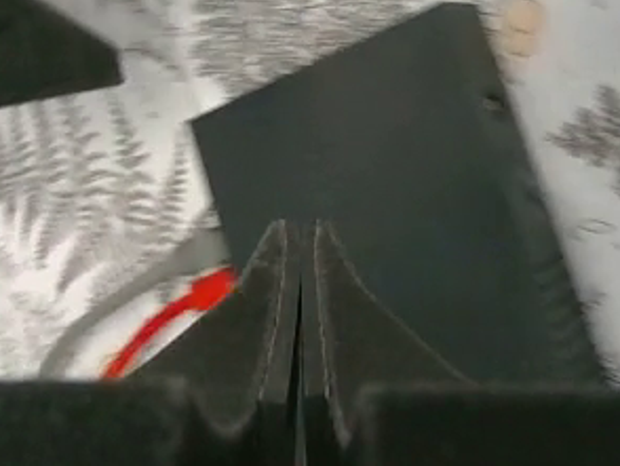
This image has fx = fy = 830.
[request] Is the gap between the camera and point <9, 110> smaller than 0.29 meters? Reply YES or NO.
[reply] NO.
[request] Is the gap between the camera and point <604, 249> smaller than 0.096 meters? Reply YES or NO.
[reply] NO.
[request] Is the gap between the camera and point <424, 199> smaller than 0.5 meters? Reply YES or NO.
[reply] YES.
